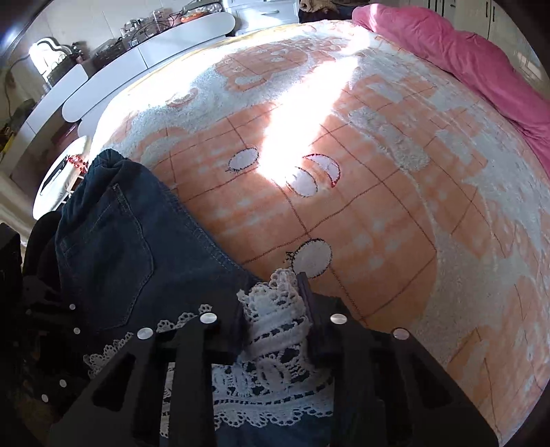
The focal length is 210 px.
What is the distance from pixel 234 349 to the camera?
0.068 meters

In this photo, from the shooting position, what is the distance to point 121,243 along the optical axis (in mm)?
149

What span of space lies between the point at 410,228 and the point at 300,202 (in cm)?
9.1

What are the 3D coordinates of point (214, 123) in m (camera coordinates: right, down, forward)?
(-0.072, -0.125, 0.229)

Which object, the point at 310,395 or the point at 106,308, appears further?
the point at 106,308

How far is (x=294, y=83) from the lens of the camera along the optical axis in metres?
0.252

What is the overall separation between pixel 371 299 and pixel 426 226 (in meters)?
0.076

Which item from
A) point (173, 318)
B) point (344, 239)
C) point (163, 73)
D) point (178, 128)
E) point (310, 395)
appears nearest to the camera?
point (310, 395)

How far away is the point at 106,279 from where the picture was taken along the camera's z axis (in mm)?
140

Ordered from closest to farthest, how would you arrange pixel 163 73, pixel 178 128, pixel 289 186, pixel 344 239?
pixel 344 239
pixel 289 186
pixel 178 128
pixel 163 73

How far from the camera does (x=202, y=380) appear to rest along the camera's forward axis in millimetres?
47

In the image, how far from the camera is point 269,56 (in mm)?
319

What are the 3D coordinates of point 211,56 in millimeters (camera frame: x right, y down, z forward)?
(-150, -415, 376)

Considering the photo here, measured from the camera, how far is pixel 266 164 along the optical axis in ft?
0.610

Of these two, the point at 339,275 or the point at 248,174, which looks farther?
the point at 248,174

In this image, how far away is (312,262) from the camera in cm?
14.2

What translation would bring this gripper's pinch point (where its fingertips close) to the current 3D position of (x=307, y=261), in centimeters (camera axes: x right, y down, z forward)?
(2.2, -1.3, 1.3)

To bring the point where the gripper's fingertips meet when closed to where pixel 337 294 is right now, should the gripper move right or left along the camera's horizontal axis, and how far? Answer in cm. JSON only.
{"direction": "right", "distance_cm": 4.0}

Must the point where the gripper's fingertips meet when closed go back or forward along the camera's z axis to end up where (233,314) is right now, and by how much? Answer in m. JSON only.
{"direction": "back", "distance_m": 0.045}

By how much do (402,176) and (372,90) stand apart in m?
0.166

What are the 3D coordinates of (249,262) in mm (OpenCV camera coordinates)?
(-17, 25, 147)

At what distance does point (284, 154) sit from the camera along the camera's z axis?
0.618 ft

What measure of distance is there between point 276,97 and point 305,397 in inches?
11.64

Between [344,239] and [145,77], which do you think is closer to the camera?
[344,239]

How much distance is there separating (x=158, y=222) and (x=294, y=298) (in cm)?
12.1

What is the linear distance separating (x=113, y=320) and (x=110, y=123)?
421mm

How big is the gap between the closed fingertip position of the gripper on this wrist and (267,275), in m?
0.014
